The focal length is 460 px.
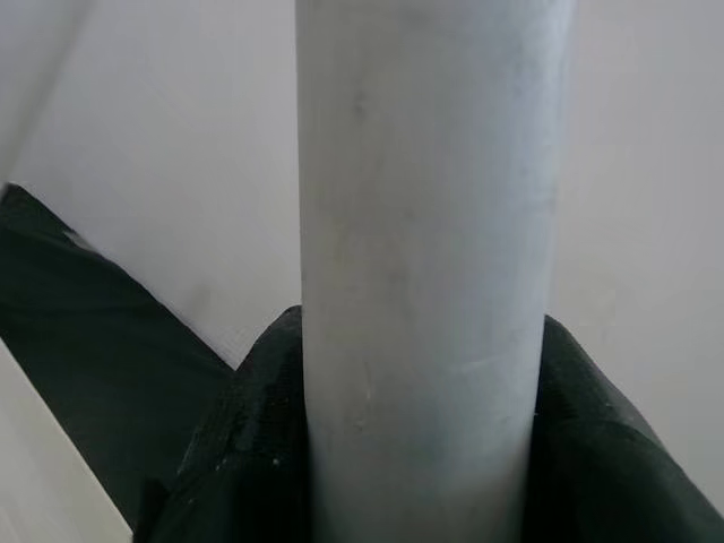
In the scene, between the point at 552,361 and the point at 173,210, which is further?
the point at 173,210

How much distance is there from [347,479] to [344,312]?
23mm

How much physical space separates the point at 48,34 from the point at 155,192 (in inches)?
14.34

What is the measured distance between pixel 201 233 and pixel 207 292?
0.11 m

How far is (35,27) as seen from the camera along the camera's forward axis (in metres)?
0.86

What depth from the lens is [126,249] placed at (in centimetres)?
85.1

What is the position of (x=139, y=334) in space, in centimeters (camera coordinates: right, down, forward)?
(-37.1, 10.6, 75.6)

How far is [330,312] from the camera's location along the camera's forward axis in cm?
5.8

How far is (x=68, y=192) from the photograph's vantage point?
0.87m

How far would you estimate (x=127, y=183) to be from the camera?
0.84m

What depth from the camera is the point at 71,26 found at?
2.756ft

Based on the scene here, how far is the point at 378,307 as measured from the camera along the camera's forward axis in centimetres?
5.5

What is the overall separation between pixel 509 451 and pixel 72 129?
40.39 inches

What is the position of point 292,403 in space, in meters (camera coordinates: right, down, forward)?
(-0.010, 0.018, 0.063)

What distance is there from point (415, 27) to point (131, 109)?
922 mm

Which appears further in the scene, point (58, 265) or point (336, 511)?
point (58, 265)

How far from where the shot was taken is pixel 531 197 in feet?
0.19

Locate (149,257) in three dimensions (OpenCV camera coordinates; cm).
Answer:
(-39.4, -2.4, 84.3)

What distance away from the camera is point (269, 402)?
61 mm

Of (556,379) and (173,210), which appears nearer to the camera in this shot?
(556,379)

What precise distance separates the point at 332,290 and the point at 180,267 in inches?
33.14
